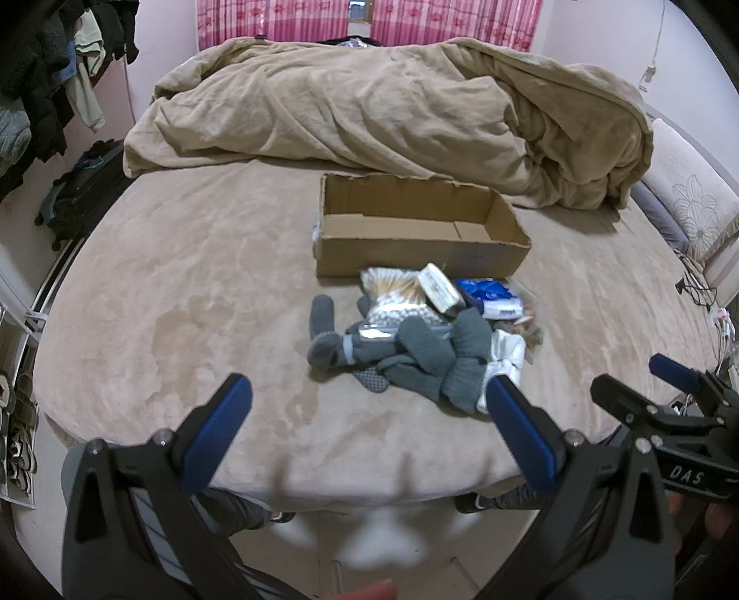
Which is closer to where the photo was taken from, pixel (x=302, y=518) or pixel (x=237, y=485)?
(a) pixel (x=237, y=485)
(b) pixel (x=302, y=518)
(a)
Which is closer to where the photo was taken from, pixel (x=230, y=160) or pixel (x=242, y=414)?
(a) pixel (x=230, y=160)
(b) pixel (x=242, y=414)
(b)
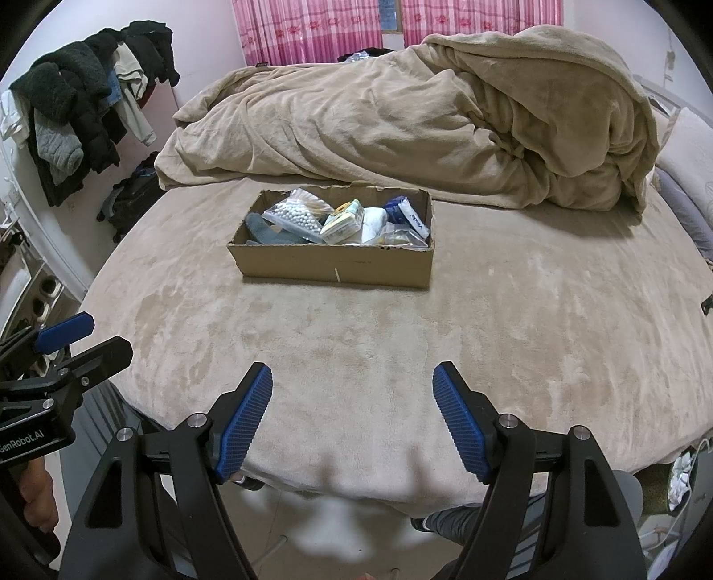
Which is closer to where the photo was taken from, the cardboard box at (x=333, y=267) or the heaped duvet at (x=400, y=116)?
(a) the heaped duvet
(b) the cardboard box
(b)
Which is closer to where the photo was taken from, pixel (x=260, y=397) or the blue box at (x=407, y=213)?
(a) the blue box at (x=407, y=213)
(b) pixel (x=260, y=397)
(b)
